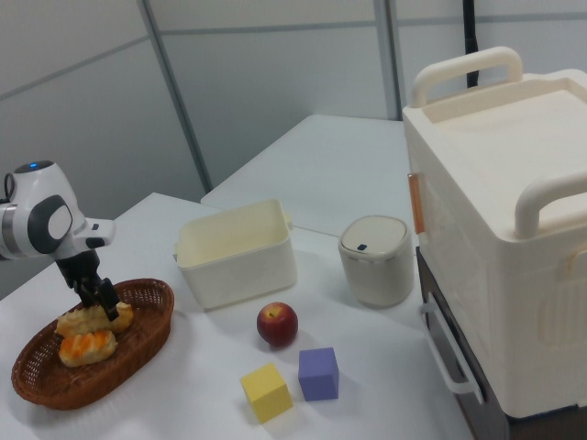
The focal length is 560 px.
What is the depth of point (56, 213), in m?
0.95
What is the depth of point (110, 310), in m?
1.12
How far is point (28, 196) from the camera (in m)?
0.94
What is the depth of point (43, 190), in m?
0.96
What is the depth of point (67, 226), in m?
0.98
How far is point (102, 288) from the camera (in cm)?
108.1
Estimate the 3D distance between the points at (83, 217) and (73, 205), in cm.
3.8
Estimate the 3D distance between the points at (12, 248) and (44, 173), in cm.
14.0
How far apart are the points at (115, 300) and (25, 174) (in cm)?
30.0
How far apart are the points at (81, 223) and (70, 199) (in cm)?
5.6
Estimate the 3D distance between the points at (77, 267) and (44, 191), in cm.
17.8
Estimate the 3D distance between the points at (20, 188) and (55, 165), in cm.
7.6
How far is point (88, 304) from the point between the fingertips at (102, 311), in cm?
4.4
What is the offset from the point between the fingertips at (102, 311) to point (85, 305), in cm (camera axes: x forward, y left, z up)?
1.7, 4.1, 0.9
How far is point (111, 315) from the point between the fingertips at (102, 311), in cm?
5.5
